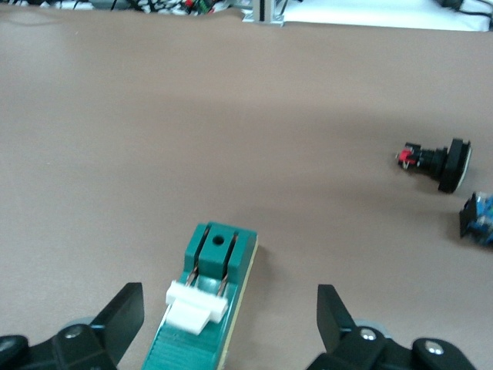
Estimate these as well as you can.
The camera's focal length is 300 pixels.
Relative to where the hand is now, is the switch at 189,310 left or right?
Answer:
Hmm, left.
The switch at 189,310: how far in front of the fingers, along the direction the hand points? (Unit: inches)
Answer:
I'd say 0.7 inches.
